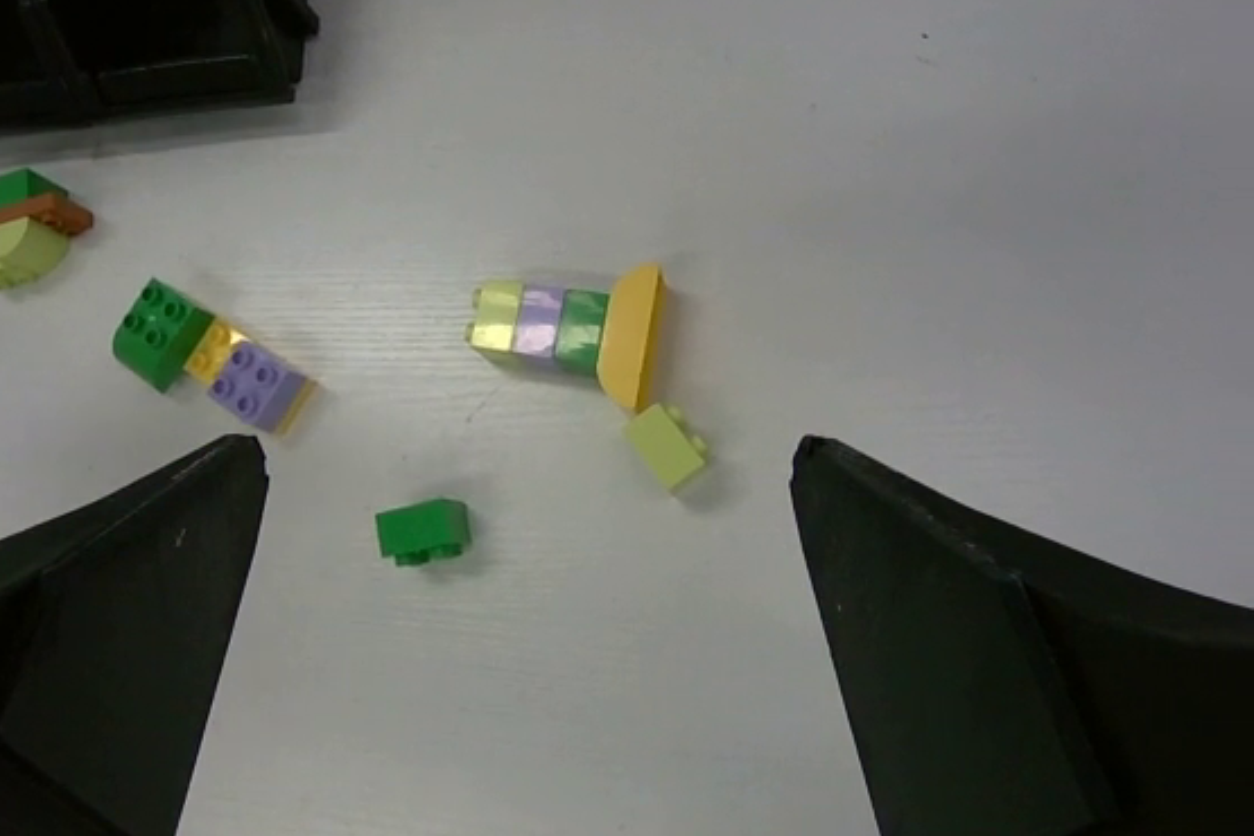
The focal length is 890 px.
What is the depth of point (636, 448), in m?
0.392
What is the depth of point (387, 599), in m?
0.401
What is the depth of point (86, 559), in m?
0.094
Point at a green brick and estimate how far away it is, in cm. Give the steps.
Position in the image: (166, 324)
Edges: (134, 372), (184, 296)
Size in the image = √((184 − 134)² + (372 − 296)²) = 91 px
Physical size ≈ 4.5 cm
Distance = focal length × physical size ÷ size in the image = 890 × 4.5 ÷ 91 = 44.0 cm
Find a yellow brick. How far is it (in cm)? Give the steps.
Position in the image: (669, 448)
Edges: (645, 412), (692, 476)
Size in the image = √((692 − 645)² + (476 − 412)²) = 79 px
Physical size ≈ 3.1 cm
Distance = focal length × physical size ÷ size in the image = 890 × 3.1 ÷ 79 = 34.9 cm
